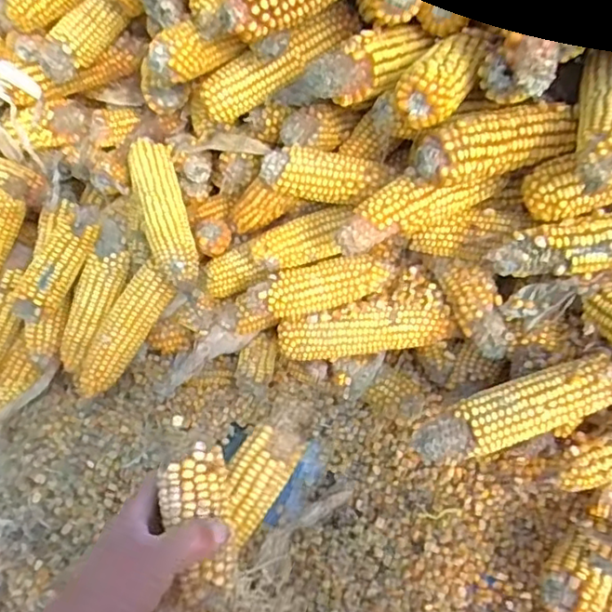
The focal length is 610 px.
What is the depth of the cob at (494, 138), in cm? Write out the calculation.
Edge pixels: (410, 159), (577, 125)
Real size: about 14.1 cm
Apparent size = sqrt((577 - 410)^2 + (159 - 125)^2) = 170 px
Distance = focal length * real size / apparent size = 610 * 14.1 / 170 = 50.6 cm
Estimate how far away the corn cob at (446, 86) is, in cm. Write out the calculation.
Edge pixels: (486, 34), (401, 119)
Real size: about 10.0 cm
Apparent size = sqrt((486 - 401)^2 + (119 - 34)^2) = 120 px
Distance = focal length * real size / apparent size = 610 * 10.0 / 120 = 50.8 cm
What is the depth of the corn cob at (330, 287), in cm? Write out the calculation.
Edge pixels: (265, 301), (394, 268)
Real size: about 13.5 cm
Apparent size = sqrt((394 - 265)^2 + (301 - 268)^2) = 133 px
Distance = focal length * real size / apparent size = 610 * 13.5 / 133 = 61.9 cm
